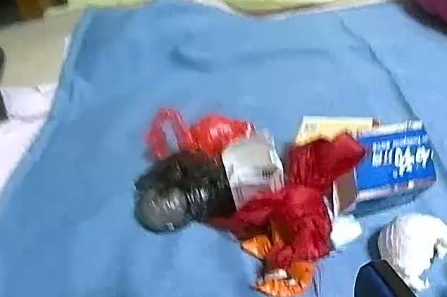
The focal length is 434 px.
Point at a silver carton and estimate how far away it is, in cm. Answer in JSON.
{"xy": [251, 166], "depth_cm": 33.1}
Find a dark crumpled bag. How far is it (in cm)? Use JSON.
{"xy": [176, 195], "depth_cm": 39.1}
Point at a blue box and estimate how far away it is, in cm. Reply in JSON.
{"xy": [394, 166], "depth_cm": 31.5}
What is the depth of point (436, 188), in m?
0.348
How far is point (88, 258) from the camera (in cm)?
40.8
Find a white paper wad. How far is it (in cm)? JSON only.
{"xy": [415, 241], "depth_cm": 28.2}
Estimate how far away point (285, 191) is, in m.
0.343
